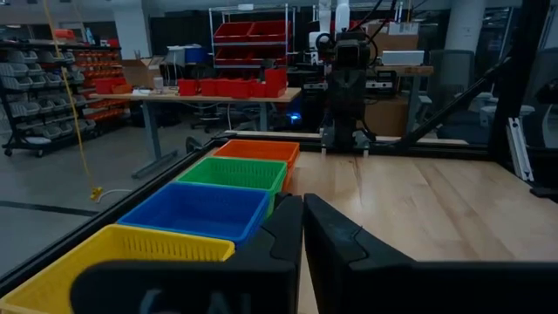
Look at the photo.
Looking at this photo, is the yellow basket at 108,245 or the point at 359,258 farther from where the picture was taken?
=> The yellow basket at 108,245, I'd say.
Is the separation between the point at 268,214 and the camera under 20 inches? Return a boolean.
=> True
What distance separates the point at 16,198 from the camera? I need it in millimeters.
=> Maybe 2767 millimeters.
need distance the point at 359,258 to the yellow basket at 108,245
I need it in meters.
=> ~0.333 meters
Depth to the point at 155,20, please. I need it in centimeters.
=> About 412.4 centimeters.
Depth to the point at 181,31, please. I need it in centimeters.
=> 411.7 centimeters or so.
